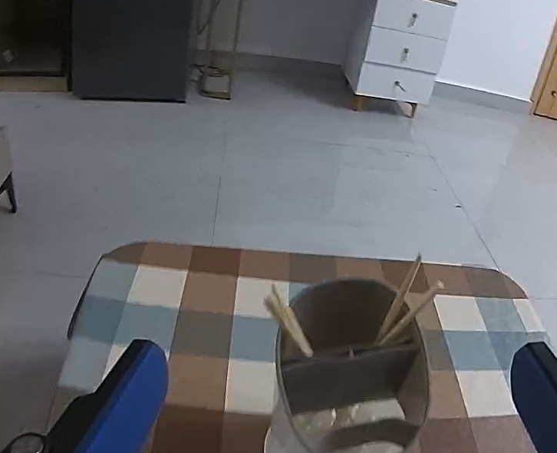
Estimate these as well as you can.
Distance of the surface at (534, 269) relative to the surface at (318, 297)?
~118.8 centimeters
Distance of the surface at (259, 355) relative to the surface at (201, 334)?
~6.8 centimeters
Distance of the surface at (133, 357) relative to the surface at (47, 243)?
~112.7 centimeters
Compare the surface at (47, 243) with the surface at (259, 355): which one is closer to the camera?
the surface at (259, 355)
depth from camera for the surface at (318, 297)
Roughly 32.8 centimeters from the viewpoint.
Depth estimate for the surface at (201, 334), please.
Roughly 50.4 centimeters.
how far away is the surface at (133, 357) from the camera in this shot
Looks like 10.7 centimeters.
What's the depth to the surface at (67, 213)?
About 119.7 centimeters.
